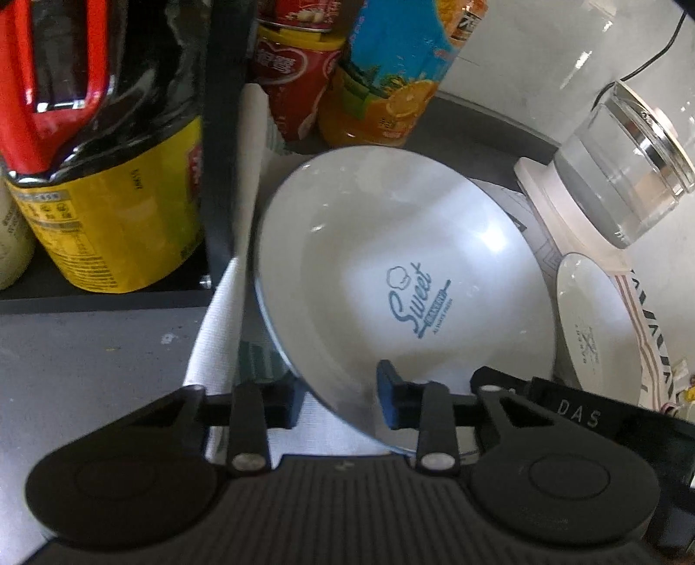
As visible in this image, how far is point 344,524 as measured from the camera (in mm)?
43

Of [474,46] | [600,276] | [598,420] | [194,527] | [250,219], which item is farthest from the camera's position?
[600,276]

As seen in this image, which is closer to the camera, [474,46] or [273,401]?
[273,401]

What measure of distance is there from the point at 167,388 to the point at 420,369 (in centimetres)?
14.6

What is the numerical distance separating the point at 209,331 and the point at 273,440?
65 mm

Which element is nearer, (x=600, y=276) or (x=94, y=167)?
(x=94, y=167)

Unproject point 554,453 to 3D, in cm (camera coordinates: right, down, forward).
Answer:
(4.8, 3.7, 5.4)

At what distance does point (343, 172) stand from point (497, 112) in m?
0.288

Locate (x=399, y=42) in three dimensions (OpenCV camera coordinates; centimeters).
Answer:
(3.8, -16.7, 16.9)

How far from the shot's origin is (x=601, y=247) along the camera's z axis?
0.286m

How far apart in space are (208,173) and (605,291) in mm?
393

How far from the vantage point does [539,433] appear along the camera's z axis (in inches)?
2.47

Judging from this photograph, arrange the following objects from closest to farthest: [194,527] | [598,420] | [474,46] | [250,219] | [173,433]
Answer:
1. [194,527]
2. [173,433]
3. [598,420]
4. [250,219]
5. [474,46]

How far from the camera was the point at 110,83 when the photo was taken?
0.065 meters

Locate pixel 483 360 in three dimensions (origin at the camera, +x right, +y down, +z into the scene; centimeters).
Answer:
(9.6, 4.8, 20.3)

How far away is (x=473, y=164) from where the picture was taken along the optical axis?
0.320 m

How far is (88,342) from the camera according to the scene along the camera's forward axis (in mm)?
141

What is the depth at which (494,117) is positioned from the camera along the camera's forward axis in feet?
1.097

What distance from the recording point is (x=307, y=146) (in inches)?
9.93

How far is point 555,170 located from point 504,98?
112 mm

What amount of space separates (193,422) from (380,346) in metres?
0.133

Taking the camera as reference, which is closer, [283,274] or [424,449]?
[424,449]

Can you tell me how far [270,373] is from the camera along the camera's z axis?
6.52 inches
